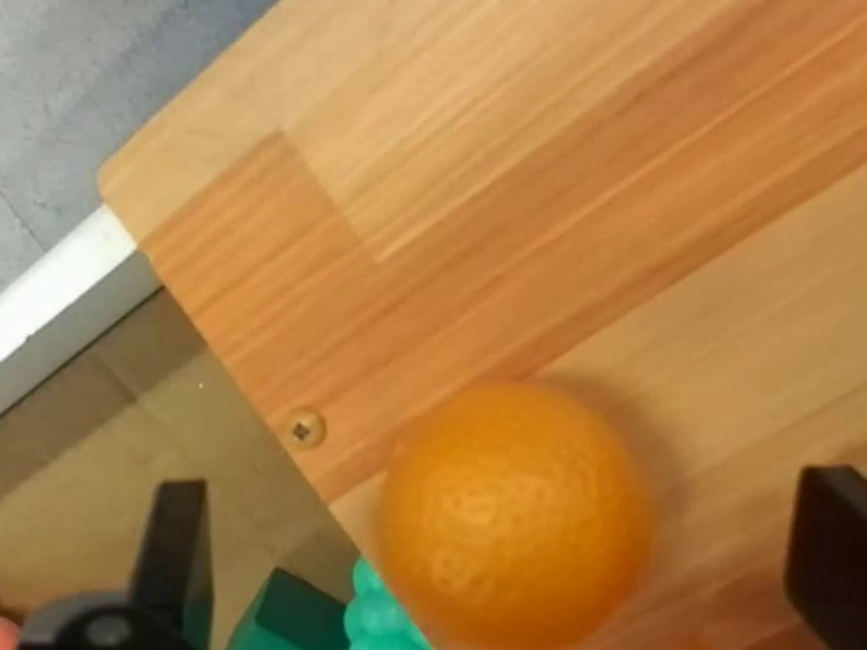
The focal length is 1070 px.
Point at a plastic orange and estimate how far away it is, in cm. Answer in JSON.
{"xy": [514, 517], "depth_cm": 15.3}
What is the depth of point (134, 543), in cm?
32.4
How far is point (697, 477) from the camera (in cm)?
17.5
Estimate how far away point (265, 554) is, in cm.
31.3
